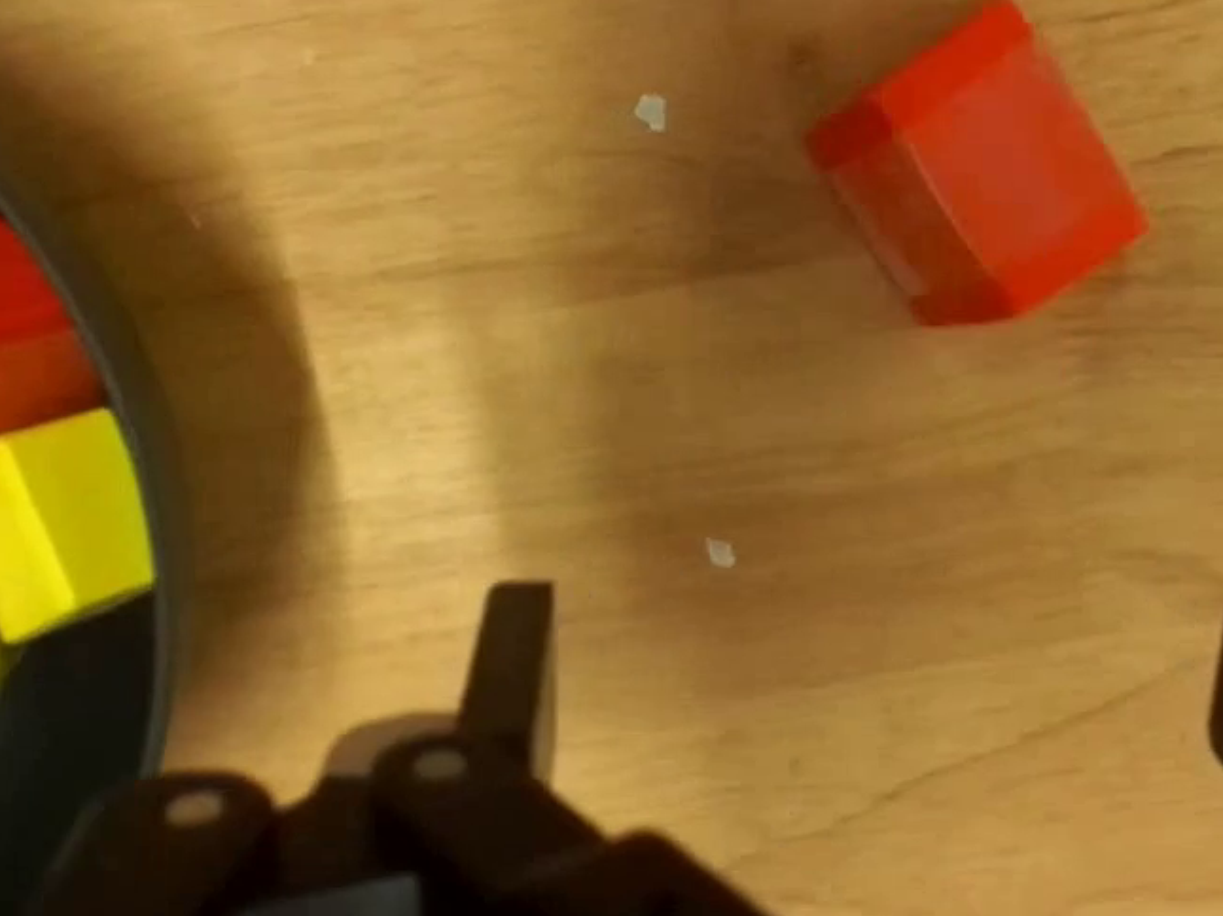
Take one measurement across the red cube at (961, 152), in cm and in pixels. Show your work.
True size ≈ 4.0 cm
Opposite edges: (902, 64), (1057, 295)
Size in pixels = √((1057 - 902)² + (295 - 64)²) = 278 px
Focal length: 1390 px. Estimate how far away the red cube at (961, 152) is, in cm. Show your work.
Depth = focal length × true size / size in pixels = 1390 × 4.0 / 278 = 20.0 cm
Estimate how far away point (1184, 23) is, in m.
0.23
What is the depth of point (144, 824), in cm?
10.6
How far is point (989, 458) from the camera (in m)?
0.24
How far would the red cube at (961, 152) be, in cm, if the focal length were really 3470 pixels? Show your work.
Depth = focal length × true size / size in pixels = 3470 × 4.0 / 278 = 49.9 cm
